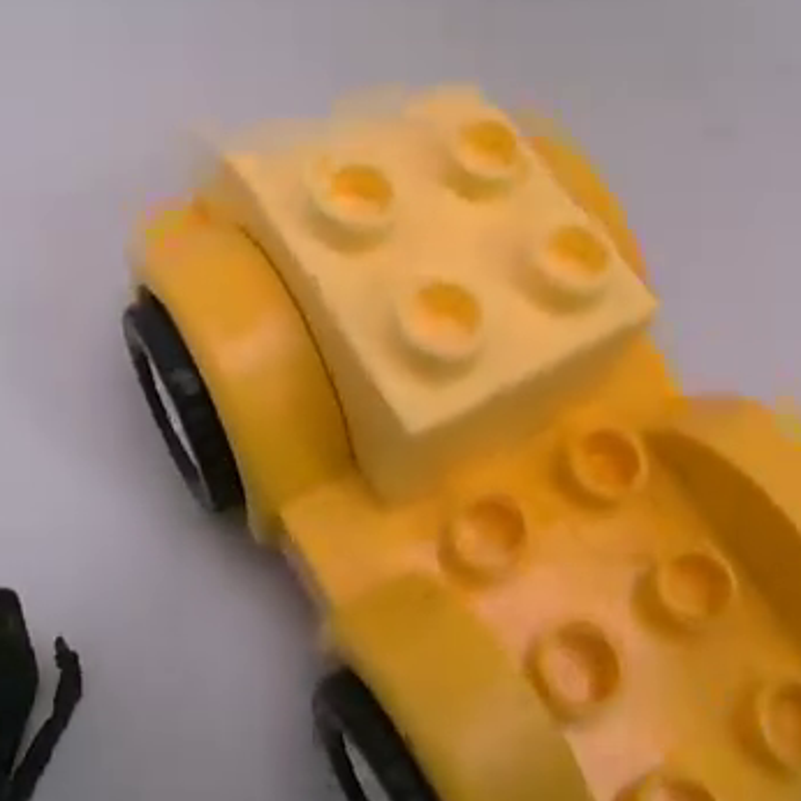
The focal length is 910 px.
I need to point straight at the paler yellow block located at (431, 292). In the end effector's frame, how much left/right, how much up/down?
left by 4 mm and up by 34 mm
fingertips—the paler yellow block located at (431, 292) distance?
37 mm
